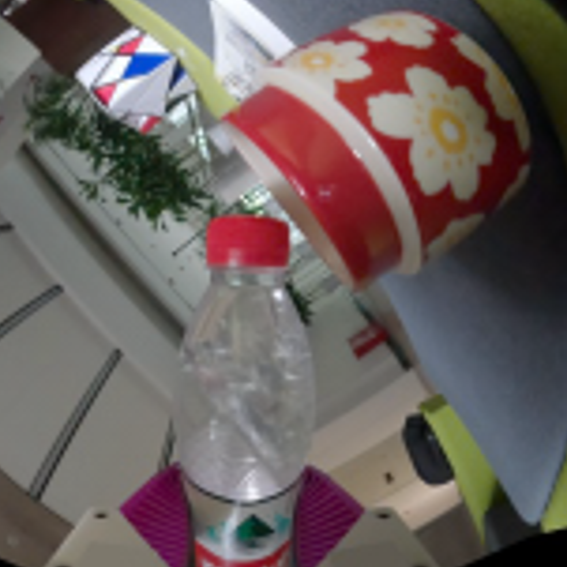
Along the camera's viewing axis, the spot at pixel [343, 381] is 190 inches out.
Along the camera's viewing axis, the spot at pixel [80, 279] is 156 inches out.
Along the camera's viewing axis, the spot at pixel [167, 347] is 198 inches out.
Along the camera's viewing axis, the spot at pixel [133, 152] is 130 inches out.
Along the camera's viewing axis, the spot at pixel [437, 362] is 19 inches out.
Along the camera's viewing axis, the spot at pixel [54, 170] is 188 inches out.
